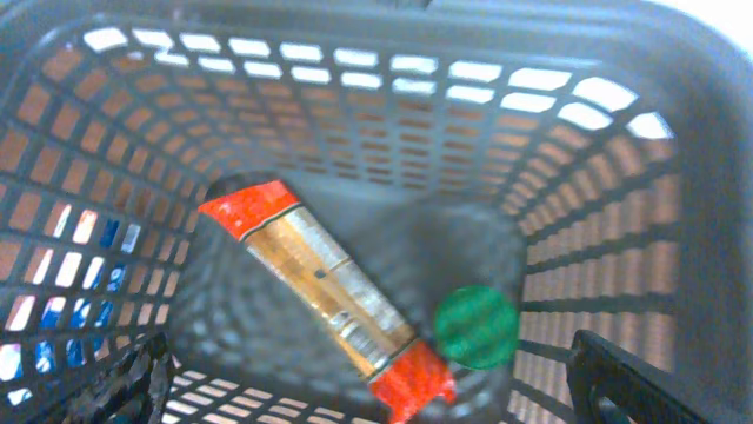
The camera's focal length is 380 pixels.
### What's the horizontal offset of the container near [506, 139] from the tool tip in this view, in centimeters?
I'd say 9.7 cm to the right.

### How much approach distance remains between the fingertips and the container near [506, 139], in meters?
Roughly 0.207 m.

